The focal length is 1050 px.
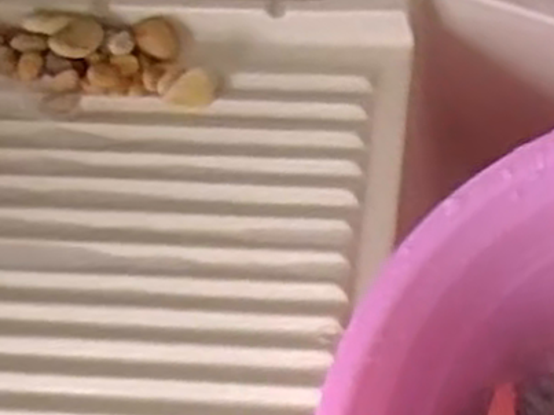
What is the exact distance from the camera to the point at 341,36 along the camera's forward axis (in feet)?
1.77

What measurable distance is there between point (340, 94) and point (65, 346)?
0.18 m

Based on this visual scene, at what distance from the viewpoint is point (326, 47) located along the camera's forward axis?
54.0cm

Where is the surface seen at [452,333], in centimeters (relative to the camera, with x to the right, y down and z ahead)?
(8.1, 5.8, 48.0)

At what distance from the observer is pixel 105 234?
53.4 cm

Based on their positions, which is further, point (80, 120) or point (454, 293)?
point (80, 120)

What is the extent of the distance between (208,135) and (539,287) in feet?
0.61

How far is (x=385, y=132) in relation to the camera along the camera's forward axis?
52.3 cm

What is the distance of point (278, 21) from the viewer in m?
0.55

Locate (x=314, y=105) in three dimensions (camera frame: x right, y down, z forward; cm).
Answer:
(1.9, -5.2, 53.5)

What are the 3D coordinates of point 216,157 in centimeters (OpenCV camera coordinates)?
(-2.9, -2.5, 53.6)

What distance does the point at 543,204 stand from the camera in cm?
47.3

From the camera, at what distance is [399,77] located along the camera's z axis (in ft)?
1.76

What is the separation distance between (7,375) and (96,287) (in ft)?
0.18

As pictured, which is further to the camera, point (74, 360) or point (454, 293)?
point (74, 360)

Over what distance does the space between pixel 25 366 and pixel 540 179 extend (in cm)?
25.3

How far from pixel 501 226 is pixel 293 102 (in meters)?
0.13

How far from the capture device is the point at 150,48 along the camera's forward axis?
560 millimetres

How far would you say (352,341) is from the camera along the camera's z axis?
0.45 metres

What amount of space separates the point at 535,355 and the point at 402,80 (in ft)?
0.52
